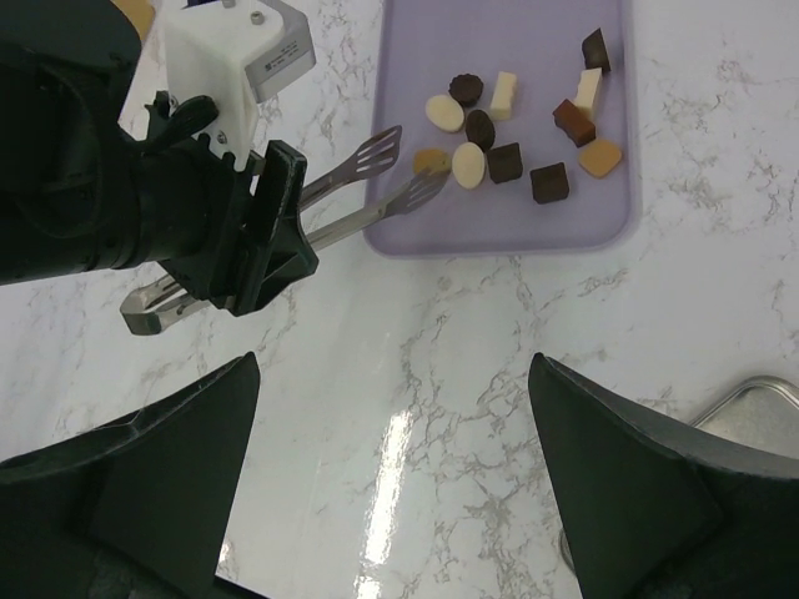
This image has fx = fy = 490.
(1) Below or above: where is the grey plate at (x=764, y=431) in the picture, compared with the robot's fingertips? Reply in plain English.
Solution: The grey plate at (x=764, y=431) appears below the robot's fingertips in the picture.
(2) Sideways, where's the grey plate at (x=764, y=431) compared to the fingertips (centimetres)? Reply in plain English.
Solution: To line the gripper up with the grey plate at (x=764, y=431), it needs to move 23.7 centimeters right.
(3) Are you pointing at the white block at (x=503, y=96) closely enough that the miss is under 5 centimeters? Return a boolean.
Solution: false
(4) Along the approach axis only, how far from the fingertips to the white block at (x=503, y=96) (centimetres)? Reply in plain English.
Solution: In the gripper's forward direction, the gap from the tips to the white block at (x=503, y=96) measures 31.4 centimeters.
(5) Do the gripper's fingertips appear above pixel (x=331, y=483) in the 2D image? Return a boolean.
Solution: True.
